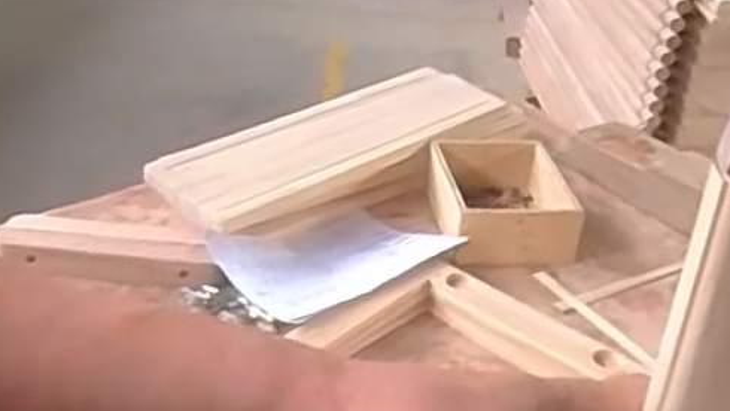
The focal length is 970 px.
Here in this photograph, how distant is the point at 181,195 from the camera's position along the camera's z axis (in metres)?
1.245

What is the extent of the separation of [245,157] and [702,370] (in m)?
1.068

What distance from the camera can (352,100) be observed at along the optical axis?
1.540m

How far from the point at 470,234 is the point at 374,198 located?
19.8cm

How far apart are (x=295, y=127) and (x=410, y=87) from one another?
0.868 feet

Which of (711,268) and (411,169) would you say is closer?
(711,268)

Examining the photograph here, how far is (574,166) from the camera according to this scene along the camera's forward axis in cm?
157.6

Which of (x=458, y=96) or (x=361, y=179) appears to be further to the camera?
(x=458, y=96)

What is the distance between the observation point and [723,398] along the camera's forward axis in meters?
0.330

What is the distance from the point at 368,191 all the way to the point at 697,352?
1095 mm

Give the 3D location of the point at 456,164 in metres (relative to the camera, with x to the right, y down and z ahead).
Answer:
(0.138, -0.062, 1.472)

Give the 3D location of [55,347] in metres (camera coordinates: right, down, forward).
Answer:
(-0.100, 0.046, 0.315)

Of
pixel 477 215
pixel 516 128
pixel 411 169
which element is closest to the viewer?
pixel 477 215

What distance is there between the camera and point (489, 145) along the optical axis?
148.3 centimetres

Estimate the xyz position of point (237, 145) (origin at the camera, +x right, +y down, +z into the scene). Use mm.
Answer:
(-181, -86, 1377)

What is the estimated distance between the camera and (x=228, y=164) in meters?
1.340

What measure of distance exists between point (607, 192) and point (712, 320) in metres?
1.241

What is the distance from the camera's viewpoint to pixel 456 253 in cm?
128.2

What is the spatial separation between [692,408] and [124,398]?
0.192 metres

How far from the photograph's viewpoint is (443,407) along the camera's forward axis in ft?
1.008

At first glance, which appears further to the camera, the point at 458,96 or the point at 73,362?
the point at 458,96

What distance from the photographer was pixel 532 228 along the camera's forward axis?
4.310 feet

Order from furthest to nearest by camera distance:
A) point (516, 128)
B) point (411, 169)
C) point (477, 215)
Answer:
point (516, 128), point (411, 169), point (477, 215)
